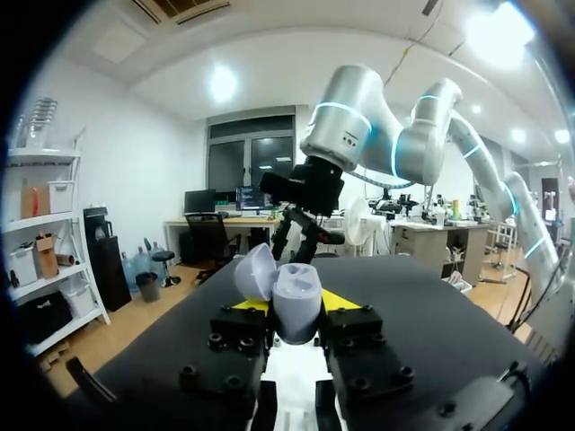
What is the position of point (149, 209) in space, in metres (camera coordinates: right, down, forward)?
(-1.955, -0.132, 1.971)

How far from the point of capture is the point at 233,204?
295.8cm

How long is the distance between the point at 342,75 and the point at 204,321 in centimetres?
50.5

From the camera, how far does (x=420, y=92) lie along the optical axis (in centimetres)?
176.0

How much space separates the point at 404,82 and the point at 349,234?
2.20 meters

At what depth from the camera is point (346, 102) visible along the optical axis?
0.761ft

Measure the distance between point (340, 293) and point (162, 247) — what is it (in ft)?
8.82

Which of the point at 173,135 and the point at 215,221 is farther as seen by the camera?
the point at 173,135

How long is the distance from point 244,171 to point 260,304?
3.20 metres

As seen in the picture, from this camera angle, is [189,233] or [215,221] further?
[189,233]

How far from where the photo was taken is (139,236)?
177.0cm

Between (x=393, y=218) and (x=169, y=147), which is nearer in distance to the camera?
(x=393, y=218)

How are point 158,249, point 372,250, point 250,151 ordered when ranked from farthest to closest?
point 250,151, point 158,249, point 372,250

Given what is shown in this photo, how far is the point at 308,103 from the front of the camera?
103.94 inches

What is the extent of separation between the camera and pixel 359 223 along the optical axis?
1.19 metres

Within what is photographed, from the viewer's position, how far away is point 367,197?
2.74 meters

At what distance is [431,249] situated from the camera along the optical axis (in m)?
1.24

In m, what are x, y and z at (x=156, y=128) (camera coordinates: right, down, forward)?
(-2.000, -1.305, 1.934)

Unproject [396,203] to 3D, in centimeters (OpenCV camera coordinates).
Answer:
(96.4, -15.5, 162.7)

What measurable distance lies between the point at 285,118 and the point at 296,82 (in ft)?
3.00

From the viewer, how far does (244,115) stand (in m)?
2.85

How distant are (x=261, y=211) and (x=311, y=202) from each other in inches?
93.14

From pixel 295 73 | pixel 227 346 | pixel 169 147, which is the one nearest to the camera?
pixel 227 346
